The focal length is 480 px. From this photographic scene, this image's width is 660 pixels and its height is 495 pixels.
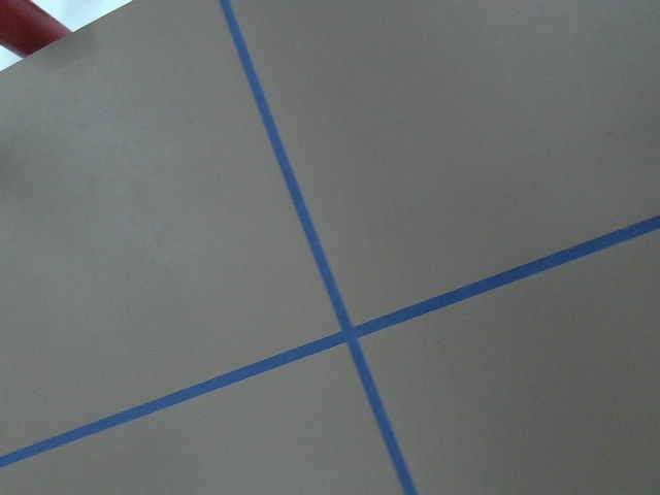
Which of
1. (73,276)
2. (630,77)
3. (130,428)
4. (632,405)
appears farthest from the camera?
(73,276)

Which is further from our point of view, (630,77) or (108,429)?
(108,429)

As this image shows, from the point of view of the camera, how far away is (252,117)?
0.45 metres

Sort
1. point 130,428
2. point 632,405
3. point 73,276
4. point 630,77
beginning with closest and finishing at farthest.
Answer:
point 632,405 → point 630,77 → point 130,428 → point 73,276

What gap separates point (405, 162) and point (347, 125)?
64 millimetres

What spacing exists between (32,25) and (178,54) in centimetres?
19.4

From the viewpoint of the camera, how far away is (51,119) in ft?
1.63

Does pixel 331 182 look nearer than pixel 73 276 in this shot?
Yes

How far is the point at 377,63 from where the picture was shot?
435 millimetres

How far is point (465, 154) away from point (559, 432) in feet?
0.76

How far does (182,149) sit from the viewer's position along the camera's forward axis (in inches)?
18.14

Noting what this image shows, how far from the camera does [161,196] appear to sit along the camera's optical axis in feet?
1.50

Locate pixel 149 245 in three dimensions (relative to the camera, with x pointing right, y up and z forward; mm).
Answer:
(-172, 4, 454)

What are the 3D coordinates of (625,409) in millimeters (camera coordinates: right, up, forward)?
(220, -119, 356)

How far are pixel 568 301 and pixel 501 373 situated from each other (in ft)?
0.25

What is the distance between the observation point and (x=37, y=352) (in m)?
0.46

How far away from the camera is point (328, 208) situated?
42.5 cm

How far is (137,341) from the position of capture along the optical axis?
0.44 m

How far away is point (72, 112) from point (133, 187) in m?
0.11

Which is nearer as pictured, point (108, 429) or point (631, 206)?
point (631, 206)

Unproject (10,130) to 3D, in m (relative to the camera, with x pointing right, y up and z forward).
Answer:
(-0.338, 0.127, 0.505)

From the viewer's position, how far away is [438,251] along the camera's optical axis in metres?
0.40
